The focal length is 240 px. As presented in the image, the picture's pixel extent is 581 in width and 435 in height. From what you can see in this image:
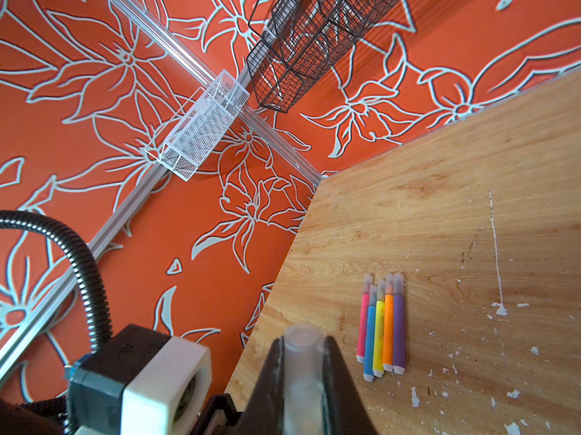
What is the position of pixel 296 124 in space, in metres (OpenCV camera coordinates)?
(0.020, -0.277, 0.764)

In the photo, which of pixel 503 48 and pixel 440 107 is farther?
pixel 440 107

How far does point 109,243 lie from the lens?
1.952ft

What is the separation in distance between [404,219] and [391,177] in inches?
5.66

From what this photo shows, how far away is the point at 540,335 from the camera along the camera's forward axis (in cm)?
23.1

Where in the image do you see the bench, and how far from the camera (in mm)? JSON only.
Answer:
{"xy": [529, 169], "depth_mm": 319}

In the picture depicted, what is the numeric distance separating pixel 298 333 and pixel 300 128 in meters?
0.748

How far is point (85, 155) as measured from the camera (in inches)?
23.45

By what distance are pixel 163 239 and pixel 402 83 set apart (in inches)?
26.59

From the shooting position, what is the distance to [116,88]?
0.644m

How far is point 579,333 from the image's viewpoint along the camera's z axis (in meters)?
0.212

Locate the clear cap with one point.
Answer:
(303,350)

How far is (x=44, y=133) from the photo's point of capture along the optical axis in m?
0.564

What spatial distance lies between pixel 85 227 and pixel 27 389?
0.300m

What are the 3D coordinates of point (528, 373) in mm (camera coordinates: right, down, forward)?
(229, 140, 225)

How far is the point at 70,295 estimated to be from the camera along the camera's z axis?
0.553 m

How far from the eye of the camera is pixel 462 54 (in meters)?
0.421

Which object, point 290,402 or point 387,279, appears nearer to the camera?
point 290,402

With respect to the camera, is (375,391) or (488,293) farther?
(375,391)
